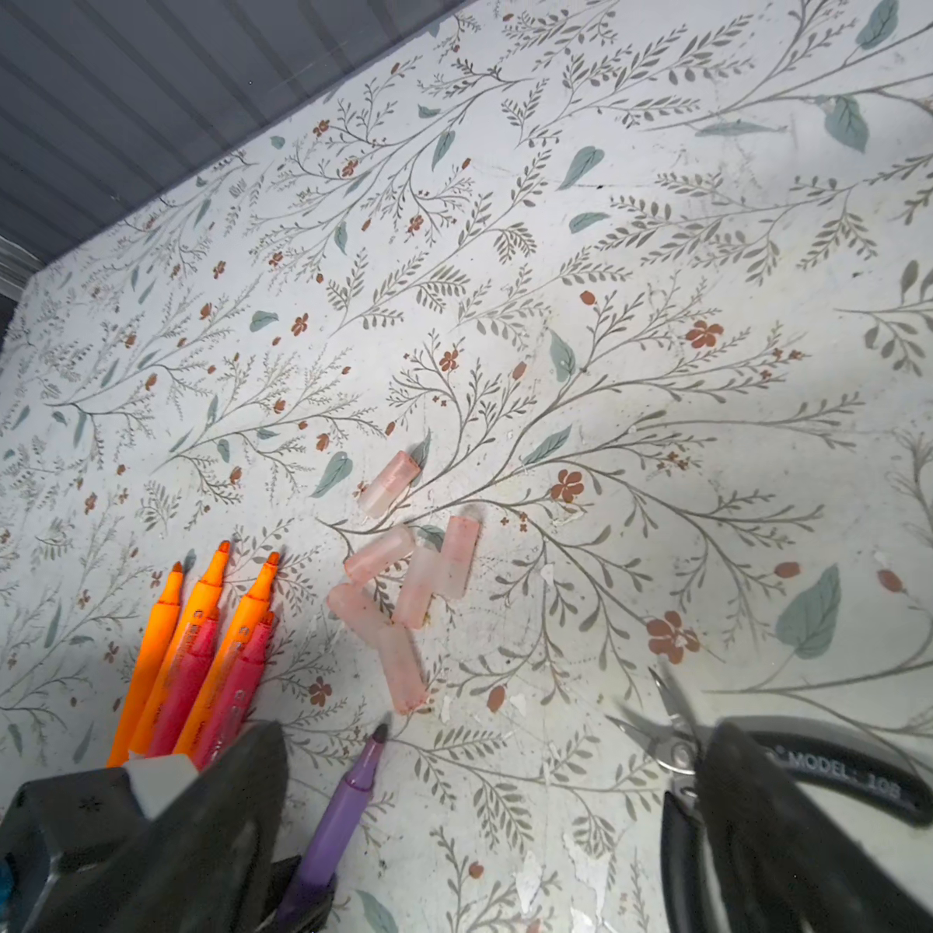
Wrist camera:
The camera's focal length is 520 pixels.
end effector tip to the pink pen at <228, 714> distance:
9.8 inches
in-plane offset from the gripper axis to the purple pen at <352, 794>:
2.6 inches to the left, 5.6 inches down
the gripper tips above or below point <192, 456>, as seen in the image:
below
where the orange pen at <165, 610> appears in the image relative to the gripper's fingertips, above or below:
above
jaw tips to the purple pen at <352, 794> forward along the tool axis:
3.3 inches
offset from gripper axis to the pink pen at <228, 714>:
5.8 inches to the left, 6.0 inches down
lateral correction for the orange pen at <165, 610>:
8.4 inches to the left
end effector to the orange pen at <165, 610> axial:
7.5 inches
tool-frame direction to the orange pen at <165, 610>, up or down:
down
